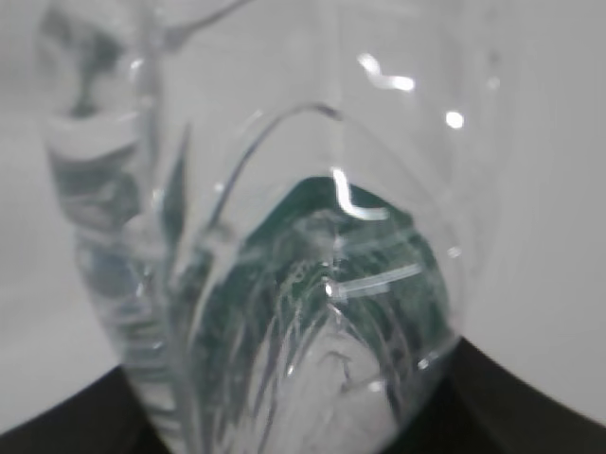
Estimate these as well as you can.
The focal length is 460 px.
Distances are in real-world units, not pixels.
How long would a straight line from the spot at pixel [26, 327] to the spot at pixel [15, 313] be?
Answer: It's about 11 mm.
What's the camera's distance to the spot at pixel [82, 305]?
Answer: Maybe 250 mm.
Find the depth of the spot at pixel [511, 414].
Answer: I'd estimate 66 mm.
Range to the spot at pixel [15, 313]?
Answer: Depth: 209 mm.
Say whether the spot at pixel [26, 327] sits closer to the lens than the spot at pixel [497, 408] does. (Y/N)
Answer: N
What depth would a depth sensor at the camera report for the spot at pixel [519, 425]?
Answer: 63 mm, roughly.
